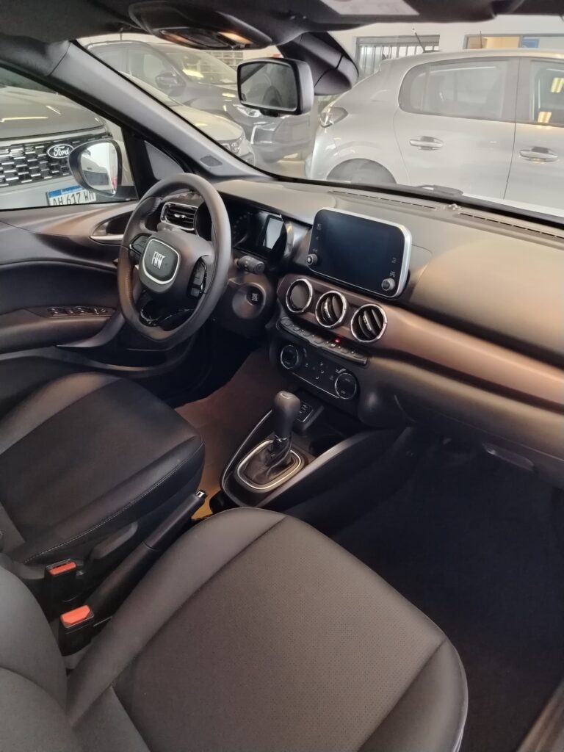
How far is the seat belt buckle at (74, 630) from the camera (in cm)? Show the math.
Endpoints: (75, 607), (75, 653)
Actual span ≈ 6.5 cm
Span in the image = 653 − 607 = 46 px
Focal length ≈ 520 px
Distance from the camera = focal length × actual span ÷ span in the image = 520 × 6.5 ÷ 46 = 73.5 cm
